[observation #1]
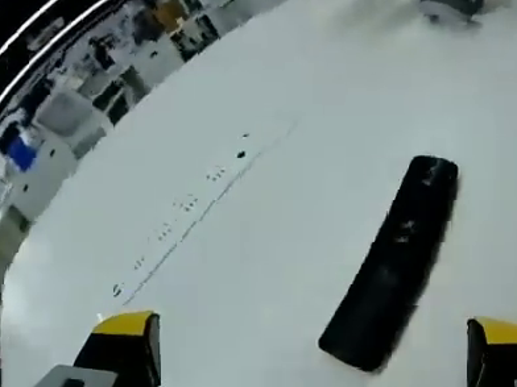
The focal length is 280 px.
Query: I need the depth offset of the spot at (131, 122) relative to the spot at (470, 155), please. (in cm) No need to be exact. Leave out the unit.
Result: 49
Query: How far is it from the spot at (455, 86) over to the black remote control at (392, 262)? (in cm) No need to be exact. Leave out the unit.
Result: 22
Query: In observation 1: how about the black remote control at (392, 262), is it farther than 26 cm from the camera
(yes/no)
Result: no
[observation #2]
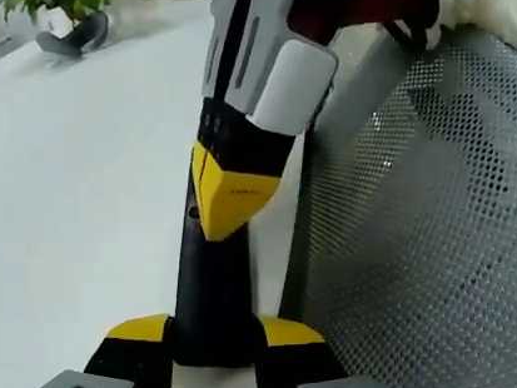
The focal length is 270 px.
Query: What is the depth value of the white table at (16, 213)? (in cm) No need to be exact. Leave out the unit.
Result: 15
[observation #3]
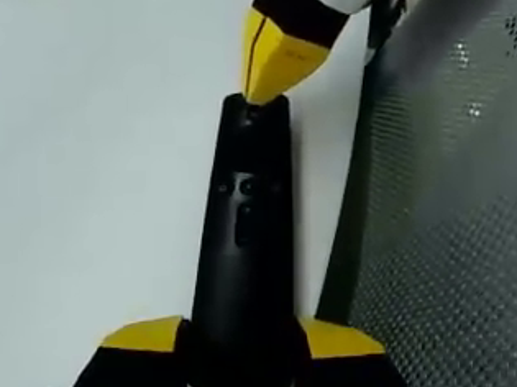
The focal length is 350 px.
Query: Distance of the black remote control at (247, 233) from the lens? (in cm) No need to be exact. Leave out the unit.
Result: 13
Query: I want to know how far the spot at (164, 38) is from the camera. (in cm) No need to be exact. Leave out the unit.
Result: 25
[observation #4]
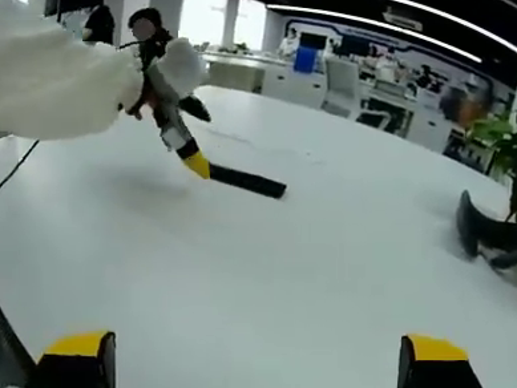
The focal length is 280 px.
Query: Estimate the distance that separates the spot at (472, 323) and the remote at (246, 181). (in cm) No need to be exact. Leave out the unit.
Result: 40
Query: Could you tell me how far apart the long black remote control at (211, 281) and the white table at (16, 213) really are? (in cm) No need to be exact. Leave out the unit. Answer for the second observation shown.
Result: 18
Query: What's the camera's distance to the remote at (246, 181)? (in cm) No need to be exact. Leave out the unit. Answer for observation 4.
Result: 45
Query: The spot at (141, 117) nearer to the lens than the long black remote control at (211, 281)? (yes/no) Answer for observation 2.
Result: no
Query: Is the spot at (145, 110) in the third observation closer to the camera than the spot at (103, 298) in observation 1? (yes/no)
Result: yes
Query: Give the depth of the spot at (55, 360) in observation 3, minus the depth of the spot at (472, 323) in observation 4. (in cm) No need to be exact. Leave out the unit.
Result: -13
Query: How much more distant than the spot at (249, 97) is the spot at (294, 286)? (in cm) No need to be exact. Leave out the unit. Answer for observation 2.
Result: 7
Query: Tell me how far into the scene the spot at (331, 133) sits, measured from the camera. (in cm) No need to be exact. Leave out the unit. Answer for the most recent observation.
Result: 82
